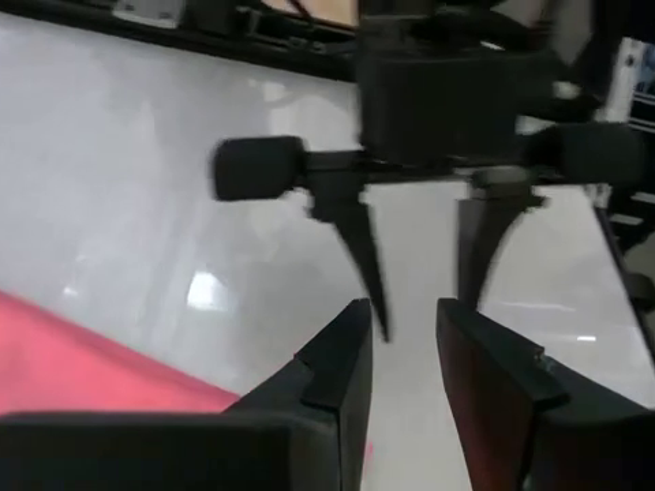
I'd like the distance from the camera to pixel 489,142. 13.4 cm
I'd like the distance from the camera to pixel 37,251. 26.7 cm
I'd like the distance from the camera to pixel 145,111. 34.2 cm
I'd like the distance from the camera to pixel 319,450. 4.4 cm
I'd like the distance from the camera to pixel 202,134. 34.1 cm
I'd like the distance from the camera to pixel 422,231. 32.7 cm
